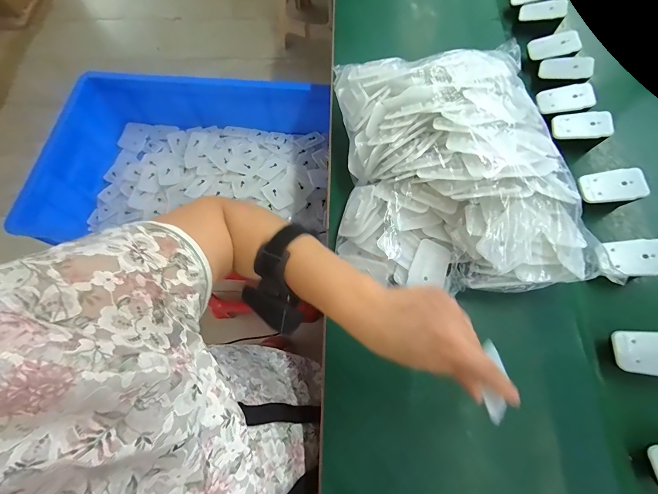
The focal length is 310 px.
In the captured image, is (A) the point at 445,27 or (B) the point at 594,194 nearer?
(B) the point at 594,194

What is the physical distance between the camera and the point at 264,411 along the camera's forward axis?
0.368 m

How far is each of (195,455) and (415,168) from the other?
32.9 centimetres

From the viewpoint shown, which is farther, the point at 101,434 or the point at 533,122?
the point at 533,122

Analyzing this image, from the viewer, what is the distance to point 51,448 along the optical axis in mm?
137

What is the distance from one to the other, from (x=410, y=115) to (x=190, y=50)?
148.0 centimetres

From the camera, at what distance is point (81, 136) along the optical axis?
0.667 m

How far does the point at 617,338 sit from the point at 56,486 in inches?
18.98

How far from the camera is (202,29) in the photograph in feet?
4.678

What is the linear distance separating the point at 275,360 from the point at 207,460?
291 mm

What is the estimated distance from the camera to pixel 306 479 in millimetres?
357

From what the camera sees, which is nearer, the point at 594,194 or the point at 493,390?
the point at 493,390

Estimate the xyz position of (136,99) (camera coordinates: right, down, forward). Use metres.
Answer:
(-0.437, -0.335, 0.696)

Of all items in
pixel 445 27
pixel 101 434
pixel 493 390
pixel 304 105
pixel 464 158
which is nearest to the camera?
pixel 101 434

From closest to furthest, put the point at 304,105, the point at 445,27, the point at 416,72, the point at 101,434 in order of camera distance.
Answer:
the point at 101,434, the point at 416,72, the point at 445,27, the point at 304,105

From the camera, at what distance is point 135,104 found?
0.707m

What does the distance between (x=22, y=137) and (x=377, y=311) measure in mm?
1696

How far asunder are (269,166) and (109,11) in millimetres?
1641

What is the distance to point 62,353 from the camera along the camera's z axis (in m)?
0.138

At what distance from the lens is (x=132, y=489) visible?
16.5 centimetres

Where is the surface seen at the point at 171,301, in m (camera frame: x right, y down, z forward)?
(-0.108, 0.038, 0.211)

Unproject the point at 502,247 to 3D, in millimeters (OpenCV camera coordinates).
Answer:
(186, 0, 329)

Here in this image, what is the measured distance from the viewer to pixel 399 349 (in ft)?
0.783
